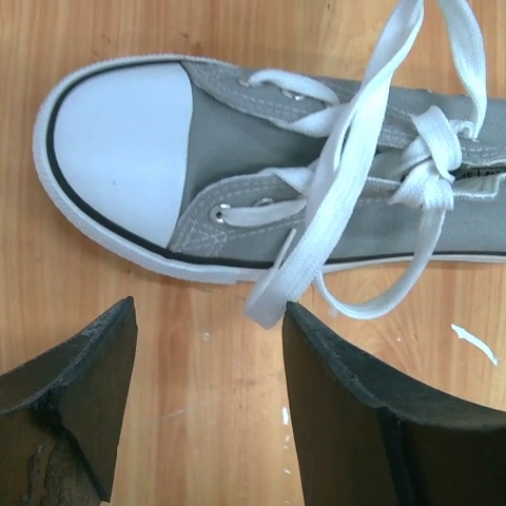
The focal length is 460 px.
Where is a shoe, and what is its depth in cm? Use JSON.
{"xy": [272, 176], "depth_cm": 16.1}
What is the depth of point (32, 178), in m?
0.201
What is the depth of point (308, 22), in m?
0.222
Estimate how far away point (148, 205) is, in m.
0.168
